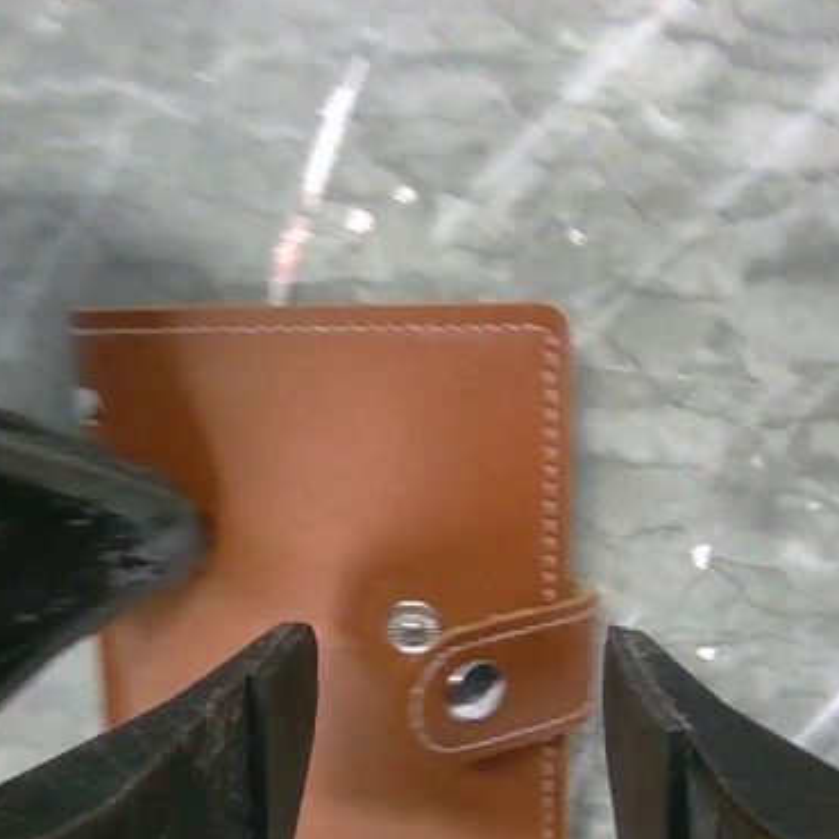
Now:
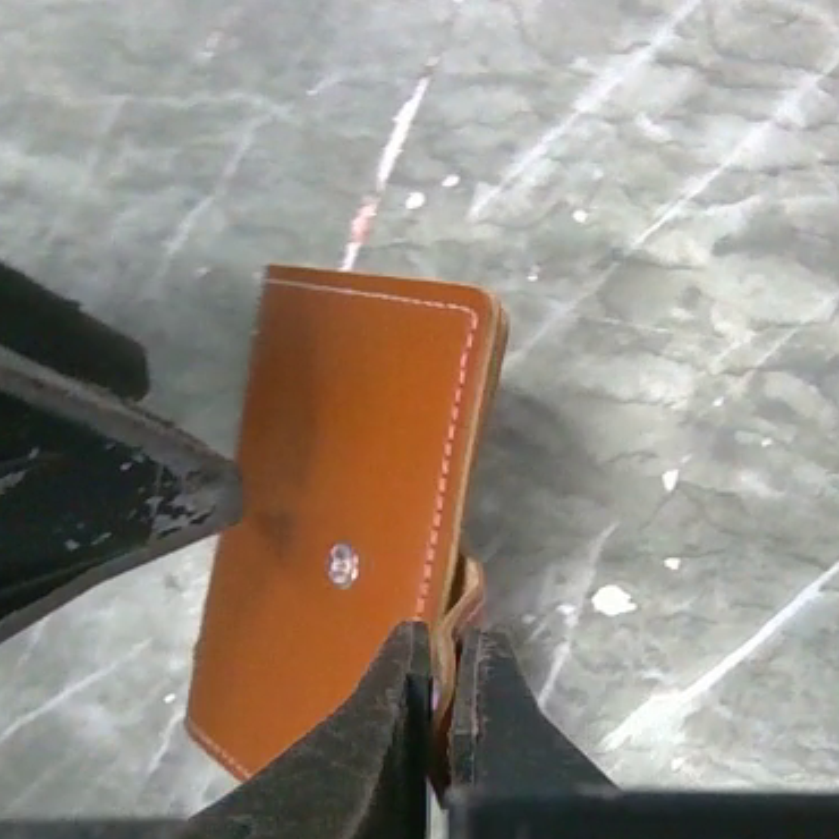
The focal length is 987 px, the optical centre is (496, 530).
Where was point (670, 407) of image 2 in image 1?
[698, 470]
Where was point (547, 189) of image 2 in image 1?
[533, 203]
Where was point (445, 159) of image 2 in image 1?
[395, 167]
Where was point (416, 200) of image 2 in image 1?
[360, 221]
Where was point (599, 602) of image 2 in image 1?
hidden
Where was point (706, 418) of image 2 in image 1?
[742, 481]
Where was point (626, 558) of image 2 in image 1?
hidden
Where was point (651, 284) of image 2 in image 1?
[669, 321]
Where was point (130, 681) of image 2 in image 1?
out of view
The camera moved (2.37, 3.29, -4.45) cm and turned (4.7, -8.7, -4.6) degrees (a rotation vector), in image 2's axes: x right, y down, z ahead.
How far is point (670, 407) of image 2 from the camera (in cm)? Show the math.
In image 1: (698, 470)
Lens distortion: small
Without the rotation = (698, 470) rotated by (-4.7, 8.7, 4.6) degrees = (861, 574)
Disparity in x = 861 − 670 = 191 px
Pixels from centre = 861 − 496 = 365 px
Depth = (focal length × move right − pixels from centre × move ahead) / disparity = (987 × 2.37 − 365 × (-4.45)) / 191 = (2339.19 − (-1624.25)) / 191 = 3963.44 / 191 = 20.8 cm
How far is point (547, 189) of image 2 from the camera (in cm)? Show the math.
In image 1: (533, 203)
Lens distortion: small
Without the rotation = (533, 203) rotated by (-4.7, 8.7, 4.6) degrees = (705, 295)
Disparity in x = 705 − 547 = 158 px
Pixels from centre = 705 − 496 = 209 px
Depth = (focal length × move right − pixels from centre × move ahead) / disparity = (987 × 2.37 − 209 × (-4.45)) / 158 = (2339.19 − (-930.05)) / 158 = 3269.24 / 158 = 20.7 cm
